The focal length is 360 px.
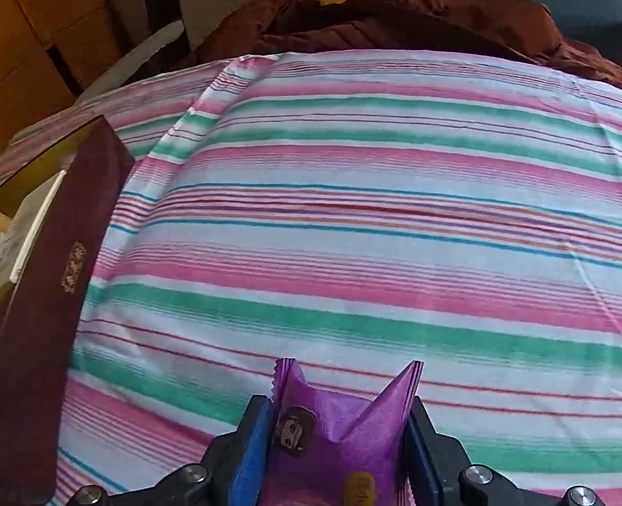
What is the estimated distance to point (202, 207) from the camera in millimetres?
212

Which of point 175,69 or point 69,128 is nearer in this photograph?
point 69,128

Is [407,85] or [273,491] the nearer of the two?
[273,491]

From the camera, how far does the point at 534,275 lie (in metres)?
0.14

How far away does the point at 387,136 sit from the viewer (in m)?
0.22

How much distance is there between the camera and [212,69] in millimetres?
369

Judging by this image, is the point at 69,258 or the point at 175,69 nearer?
the point at 69,258

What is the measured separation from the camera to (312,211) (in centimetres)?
19.1

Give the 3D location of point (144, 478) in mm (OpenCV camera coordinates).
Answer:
(-73, 92, 120)

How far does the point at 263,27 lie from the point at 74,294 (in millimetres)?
447

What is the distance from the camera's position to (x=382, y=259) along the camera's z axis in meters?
0.16

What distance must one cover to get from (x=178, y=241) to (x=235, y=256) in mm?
41

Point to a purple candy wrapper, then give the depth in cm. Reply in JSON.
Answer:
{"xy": [342, 445], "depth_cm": 8.4}

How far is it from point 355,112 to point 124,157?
0.603 feet

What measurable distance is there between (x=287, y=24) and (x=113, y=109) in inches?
10.52

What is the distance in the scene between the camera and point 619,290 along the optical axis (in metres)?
0.13

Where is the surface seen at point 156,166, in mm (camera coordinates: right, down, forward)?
(-123, -72, 267)

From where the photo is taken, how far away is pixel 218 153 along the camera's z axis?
246mm
